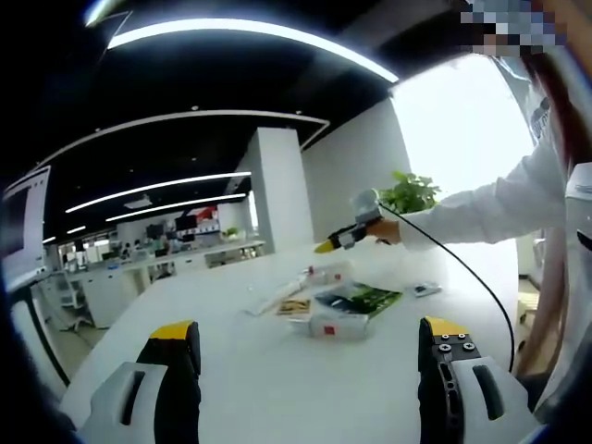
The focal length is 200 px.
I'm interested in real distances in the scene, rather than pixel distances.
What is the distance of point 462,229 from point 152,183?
517.3 centimetres

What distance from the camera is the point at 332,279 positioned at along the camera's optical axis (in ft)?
1.613

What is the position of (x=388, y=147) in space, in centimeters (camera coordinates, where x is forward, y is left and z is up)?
(214.0, -106.0, 104.2)

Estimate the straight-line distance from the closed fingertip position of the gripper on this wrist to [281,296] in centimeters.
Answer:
30.9

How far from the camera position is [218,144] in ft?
10.283

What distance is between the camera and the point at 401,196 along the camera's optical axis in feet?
2.943

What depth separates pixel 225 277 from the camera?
650 millimetres

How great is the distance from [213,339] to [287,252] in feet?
2.615

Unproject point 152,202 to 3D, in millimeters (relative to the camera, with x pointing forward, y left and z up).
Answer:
(3933, 3923, 740)

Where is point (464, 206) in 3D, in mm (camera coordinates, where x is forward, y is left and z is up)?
(283, -313, 46)

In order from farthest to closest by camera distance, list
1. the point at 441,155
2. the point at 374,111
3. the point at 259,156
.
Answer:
the point at 259,156, the point at 374,111, the point at 441,155

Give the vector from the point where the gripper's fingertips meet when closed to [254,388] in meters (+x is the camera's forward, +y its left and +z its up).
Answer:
(0.033, 0.050, -0.122)

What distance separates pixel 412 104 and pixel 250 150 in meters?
2.653

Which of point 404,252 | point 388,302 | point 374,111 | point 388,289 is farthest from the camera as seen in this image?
point 374,111

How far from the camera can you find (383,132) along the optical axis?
2.138 metres

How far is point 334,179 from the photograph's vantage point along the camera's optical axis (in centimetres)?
299.2

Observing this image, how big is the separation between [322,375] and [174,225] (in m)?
4.943

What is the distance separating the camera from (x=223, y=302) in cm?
42.0

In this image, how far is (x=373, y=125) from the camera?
2.222 m

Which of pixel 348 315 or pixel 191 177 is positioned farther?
pixel 191 177

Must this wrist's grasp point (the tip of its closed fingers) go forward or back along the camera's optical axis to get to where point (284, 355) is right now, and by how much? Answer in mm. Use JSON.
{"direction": "forward", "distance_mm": 96}

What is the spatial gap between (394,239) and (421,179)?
2.203ft

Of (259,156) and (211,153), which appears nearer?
(259,156)

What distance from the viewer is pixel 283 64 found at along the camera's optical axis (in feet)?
5.272

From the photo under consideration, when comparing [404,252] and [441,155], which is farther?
[441,155]

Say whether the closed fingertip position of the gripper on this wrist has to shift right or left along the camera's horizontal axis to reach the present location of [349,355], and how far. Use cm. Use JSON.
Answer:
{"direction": "right", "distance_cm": 5.9}

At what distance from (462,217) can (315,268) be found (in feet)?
1.249
